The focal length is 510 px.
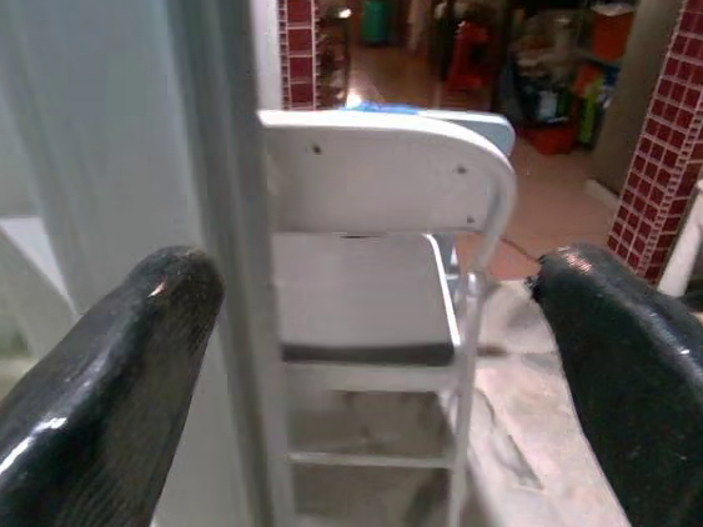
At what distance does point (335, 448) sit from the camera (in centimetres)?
97.0

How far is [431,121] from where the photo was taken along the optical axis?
19.15 inches

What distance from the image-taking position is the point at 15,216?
50.2 centimetres

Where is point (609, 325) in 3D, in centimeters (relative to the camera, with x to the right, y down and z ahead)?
(3.9, 0.9, 7.6)

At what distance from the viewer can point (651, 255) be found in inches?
53.32

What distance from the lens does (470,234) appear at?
2.037 ft

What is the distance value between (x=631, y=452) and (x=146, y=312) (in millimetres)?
73

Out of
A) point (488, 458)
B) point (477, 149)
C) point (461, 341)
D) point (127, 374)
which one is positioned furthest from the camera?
point (488, 458)

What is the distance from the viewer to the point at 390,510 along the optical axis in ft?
2.923

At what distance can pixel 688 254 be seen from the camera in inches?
49.55

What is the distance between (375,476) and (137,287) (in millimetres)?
958

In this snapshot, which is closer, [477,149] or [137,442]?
[137,442]

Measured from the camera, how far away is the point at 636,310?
0.073 meters

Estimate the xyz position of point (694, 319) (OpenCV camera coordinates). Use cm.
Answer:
(4.8, 0.8, 7.0)

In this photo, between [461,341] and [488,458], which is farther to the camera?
[488,458]

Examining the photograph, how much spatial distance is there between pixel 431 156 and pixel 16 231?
405 millimetres

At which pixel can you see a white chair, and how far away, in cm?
[378, 280], 77.3 cm

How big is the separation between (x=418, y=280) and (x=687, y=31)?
2.839 feet
